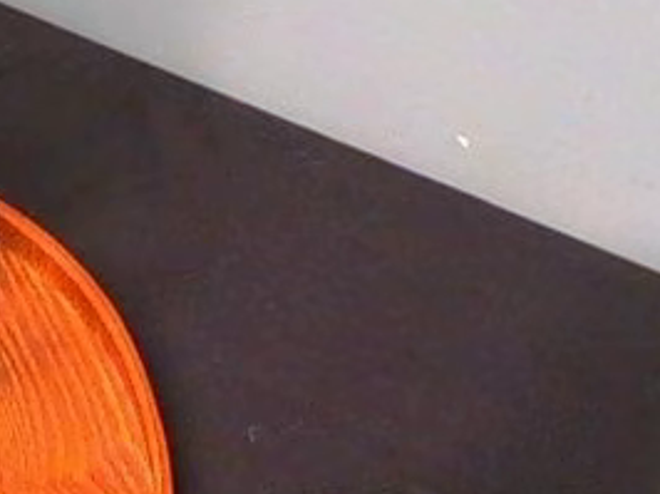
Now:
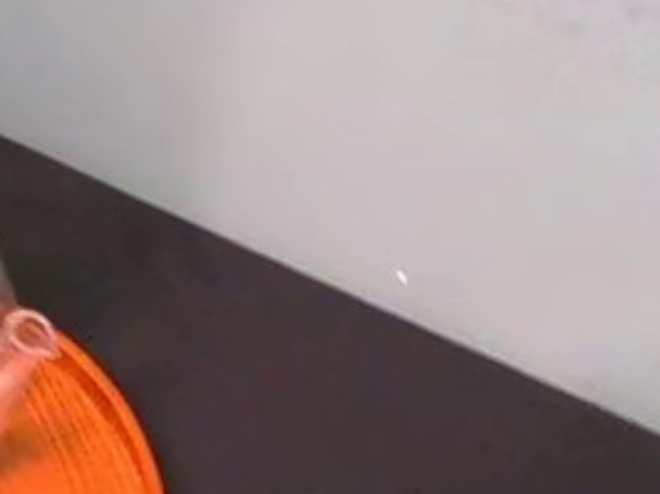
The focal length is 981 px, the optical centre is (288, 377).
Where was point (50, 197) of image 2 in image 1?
[25, 59]
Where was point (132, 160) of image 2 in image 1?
[122, 9]
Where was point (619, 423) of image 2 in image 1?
out of view
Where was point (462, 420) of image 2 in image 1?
[541, 318]
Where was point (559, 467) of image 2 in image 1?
out of view
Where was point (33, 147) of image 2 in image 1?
[5, 3]
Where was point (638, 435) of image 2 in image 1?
out of view
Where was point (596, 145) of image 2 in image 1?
out of view
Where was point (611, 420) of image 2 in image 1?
out of view
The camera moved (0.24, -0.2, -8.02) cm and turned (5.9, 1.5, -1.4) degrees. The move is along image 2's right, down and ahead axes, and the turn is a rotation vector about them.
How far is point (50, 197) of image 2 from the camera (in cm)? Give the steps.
Same point in image 1: (25, 59)
Lens distortion: small
Without the rotation = (25, 59) rotated by (-5.9, -1.5, 1.4) degrees = (11, 159)
Disparity in x = 11 - 50 = -39 px
Pixels from centre = 11 - 288 = -277 px
Depth = (focal length * move right - pixels from centre * move ahead) / disparity = (981 * 0.24 - (-277) * (-8.02)) / (-39) = (235.44 - 2221.54) / (-39) = -1986.1 / (-39) = 50.9 cm
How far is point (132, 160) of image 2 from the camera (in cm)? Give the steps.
Same point in image 1: (122, 9)
Lens distortion: small
Without the rotation = (122, 9) rotated by (-5.9, -1.5, 1.4) degrees = (109, 115)
Disparity in y = 115 - 160 = -45 px
Pixels from centre = 115 - 377 = -262 px
Depth = (focal length * move down - pixels from centre * move ahead) / disparity = (981 * (-0.2) - (-262) * (-8.02)) / (-45) = (-196.2 - 2101.24) / (-45) = -2297.44 / (-45) = 51.1 cm
